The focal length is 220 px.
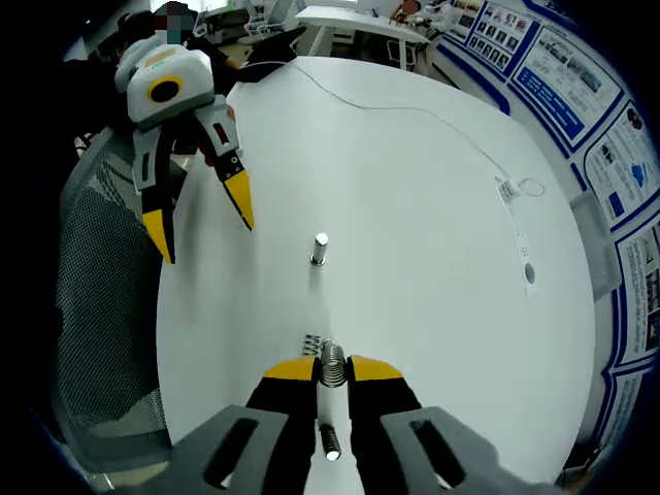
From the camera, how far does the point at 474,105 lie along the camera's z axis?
1.634ft

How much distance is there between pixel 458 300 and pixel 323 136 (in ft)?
1.03

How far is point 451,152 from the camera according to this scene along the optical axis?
353 mm

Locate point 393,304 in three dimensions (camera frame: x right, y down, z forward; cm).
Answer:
(6.7, 5.5, 23.7)

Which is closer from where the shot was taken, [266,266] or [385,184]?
[266,266]

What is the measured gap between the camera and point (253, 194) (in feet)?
0.86

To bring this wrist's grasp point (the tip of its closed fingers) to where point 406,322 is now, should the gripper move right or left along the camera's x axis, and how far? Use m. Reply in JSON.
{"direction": "right", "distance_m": 0.079}

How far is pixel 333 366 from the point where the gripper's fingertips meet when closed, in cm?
1.6

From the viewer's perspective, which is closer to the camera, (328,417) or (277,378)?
(277,378)

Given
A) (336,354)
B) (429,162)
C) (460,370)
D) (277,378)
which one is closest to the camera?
(277,378)

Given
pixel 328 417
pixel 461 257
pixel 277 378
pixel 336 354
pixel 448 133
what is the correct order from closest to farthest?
pixel 277 378
pixel 336 354
pixel 328 417
pixel 461 257
pixel 448 133

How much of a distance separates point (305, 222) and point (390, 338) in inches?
6.55

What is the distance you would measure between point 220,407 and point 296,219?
9.45 inches

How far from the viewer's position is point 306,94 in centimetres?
35.9

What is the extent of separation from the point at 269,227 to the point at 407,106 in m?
0.42

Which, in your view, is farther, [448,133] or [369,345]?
[448,133]

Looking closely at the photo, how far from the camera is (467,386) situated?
8.30 inches

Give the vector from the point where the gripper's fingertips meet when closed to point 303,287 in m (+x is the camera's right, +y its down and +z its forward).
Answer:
(-0.037, -0.028, 0.105)

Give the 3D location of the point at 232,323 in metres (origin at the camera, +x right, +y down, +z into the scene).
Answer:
(-0.108, 0.072, 0.206)

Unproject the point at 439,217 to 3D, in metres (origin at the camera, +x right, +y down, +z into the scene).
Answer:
(0.154, -0.057, 0.289)

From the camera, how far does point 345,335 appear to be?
0.22 meters

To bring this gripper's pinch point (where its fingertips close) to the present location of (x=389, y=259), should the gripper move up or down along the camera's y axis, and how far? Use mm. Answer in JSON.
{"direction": "up", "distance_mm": 58}

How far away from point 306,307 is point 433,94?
2.136 feet

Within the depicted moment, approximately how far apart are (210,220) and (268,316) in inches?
5.56

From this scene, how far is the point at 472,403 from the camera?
0.20 metres

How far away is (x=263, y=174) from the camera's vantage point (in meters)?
0.27

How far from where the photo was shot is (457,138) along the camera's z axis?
14.88 inches
